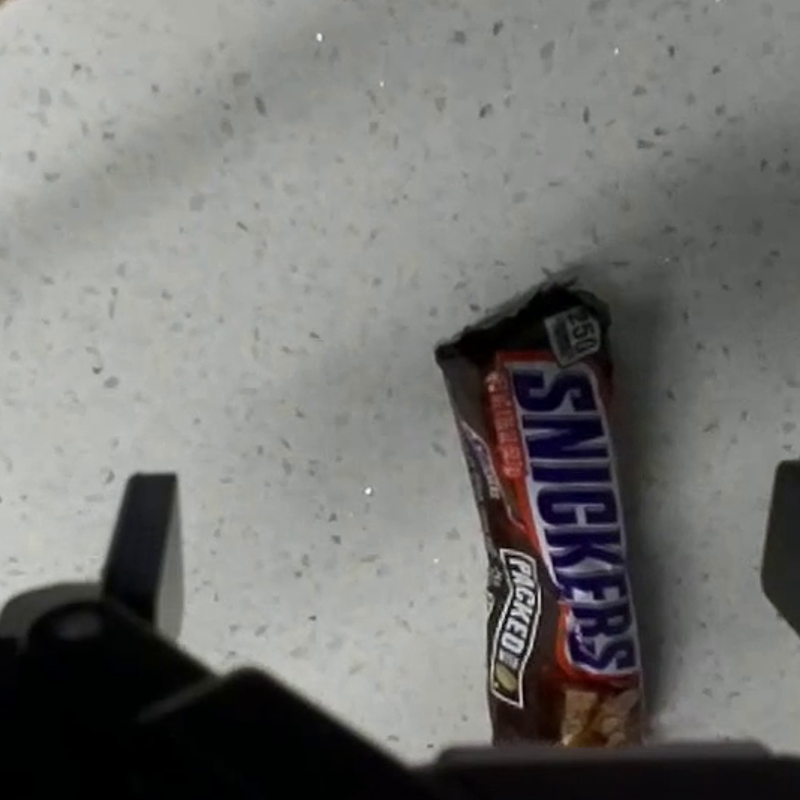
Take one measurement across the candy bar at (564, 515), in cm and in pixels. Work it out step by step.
True size ≈ 3.2 cm
Edge pixels: (479, 524), (624, 510)
Size in the image = √((624 − 479)² + (524 − 510)²) = 146 px
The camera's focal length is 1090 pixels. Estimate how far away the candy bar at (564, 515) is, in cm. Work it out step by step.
Depth = focal length × true size ÷ size in the image = 1090 × 3.2 ÷ 146 = 23.9 cm
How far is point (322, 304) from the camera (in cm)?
24.2
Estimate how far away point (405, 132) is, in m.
0.229
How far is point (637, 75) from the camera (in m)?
0.224
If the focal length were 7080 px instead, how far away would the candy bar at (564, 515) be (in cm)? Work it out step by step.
Depth = focal length × true size ÷ size in the image = 7080 × 3.2 ÷ 146 = 155.2 cm
